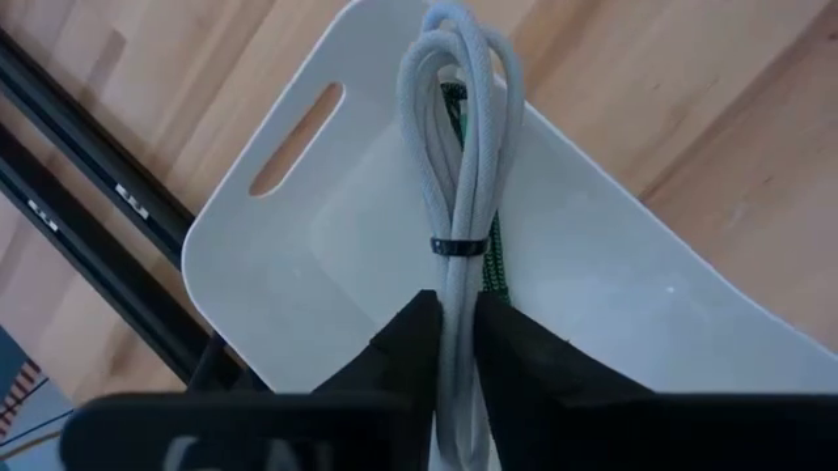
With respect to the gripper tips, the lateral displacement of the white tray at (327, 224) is 62 mm left.
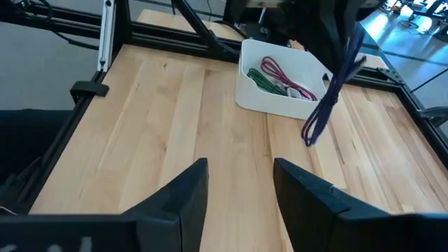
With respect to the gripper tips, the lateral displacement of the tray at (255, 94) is 51 mm right.
